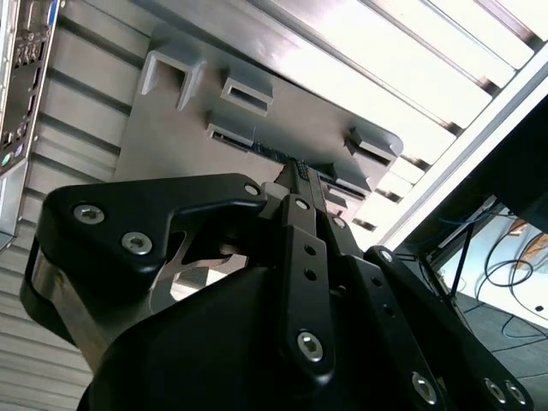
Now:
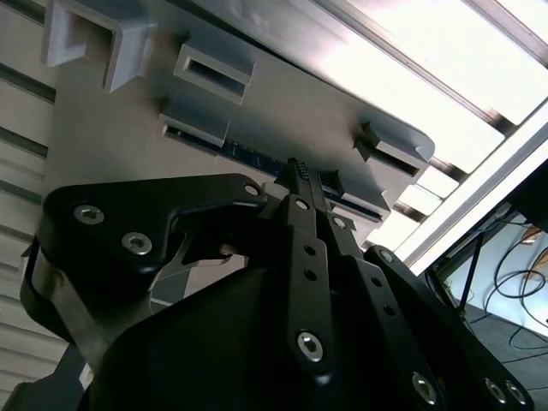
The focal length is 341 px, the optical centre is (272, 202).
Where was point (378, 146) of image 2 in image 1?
[360, 145]
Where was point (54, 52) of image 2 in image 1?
[145, 85]
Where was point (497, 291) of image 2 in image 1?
[487, 280]
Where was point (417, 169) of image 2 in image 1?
[389, 161]
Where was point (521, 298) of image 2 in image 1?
[510, 287]
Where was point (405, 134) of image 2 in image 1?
[381, 136]
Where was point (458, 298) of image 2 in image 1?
[450, 286]
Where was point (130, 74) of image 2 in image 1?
[189, 96]
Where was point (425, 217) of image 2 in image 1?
[400, 198]
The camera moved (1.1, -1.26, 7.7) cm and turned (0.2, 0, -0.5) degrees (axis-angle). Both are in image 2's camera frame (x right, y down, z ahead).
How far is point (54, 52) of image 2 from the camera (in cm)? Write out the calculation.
Match in image 1: (145, 85)
Lens distortion: small
Corrected for the turn = (145, 85) rotated by (-0.2, 0, 0.5) degrees = (146, 85)
Shift in x = 146 − 54 = 92 px
Pixels from centre = 146 − 272 = -126 px
Depth = (focal length × move right − pixels from centre × move ahead) ÷ shift = (341 × 1.1 − (-126) × 7.7) ÷ 92 = (375.1 − (-970.2)) ÷ 92 = 1345.3 ÷ 92 = 14.6 cm
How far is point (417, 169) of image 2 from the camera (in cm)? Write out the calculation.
Match in image 1: (389, 161)
Lens distortion: small
Corrected for the turn = (389, 161) rotated by (-0.2, 0, 0.5) degrees = (389, 163)
Shift in x = 389 − 417 = -28 px
Pixels from centre = 389 − 272 = 117 px
Depth = (focal length × move right − pixels from centre × move ahead) ÷ shift = (341 × 1.1 − 117 × 7.7) ÷ (-28) = (375.1 − 900.9) ÷ (-28) = -525.8 ÷ (-28) = 18.8 cm
